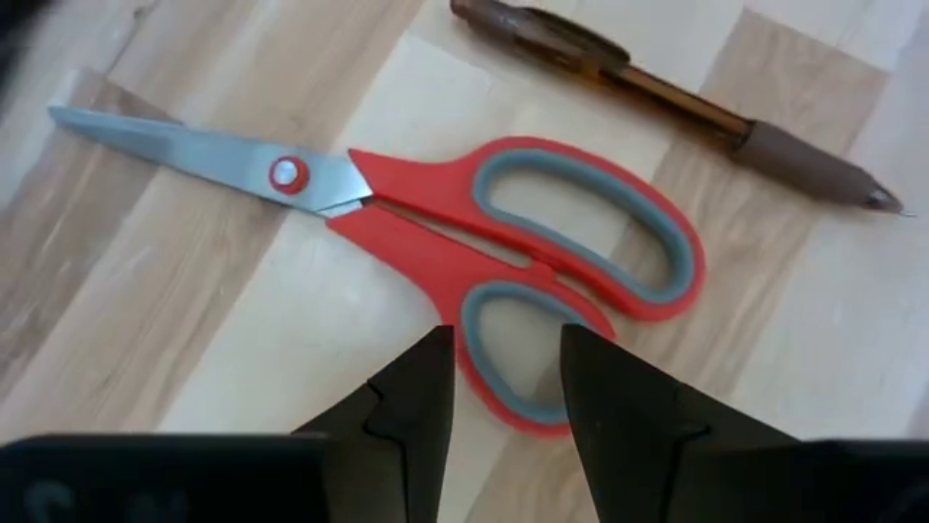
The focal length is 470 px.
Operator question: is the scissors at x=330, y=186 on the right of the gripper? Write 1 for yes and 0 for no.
0
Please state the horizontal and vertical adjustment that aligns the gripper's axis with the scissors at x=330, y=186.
left: 0.050 m, up: 0.031 m
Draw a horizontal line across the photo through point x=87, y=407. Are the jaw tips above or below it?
above
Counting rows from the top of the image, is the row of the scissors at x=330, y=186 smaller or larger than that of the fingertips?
smaller
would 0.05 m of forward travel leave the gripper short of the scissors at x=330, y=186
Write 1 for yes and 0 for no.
0
